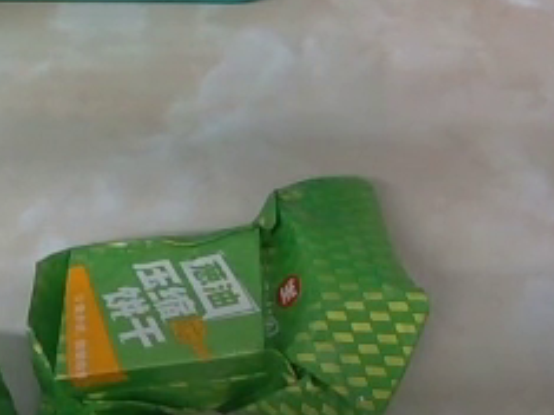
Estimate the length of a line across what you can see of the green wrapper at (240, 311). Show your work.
Real span ≈ 8.0 cm
Endpoints: (30, 317), (428, 306)
Span in the image = √((428 − 30)² + (317 − 306)²) = 398 px
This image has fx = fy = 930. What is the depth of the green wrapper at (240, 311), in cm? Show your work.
Depth = focal length × real span ÷ span in the image = 930 × 8.0 ÷ 398 = 18.7 cm
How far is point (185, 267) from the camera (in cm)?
18.9
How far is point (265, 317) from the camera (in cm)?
18.3
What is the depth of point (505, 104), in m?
0.249
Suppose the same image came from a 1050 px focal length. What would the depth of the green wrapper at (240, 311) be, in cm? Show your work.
Depth = focal length × real span ÷ span in the image = 1050 × 8.0 ÷ 398 = 21.1 cm
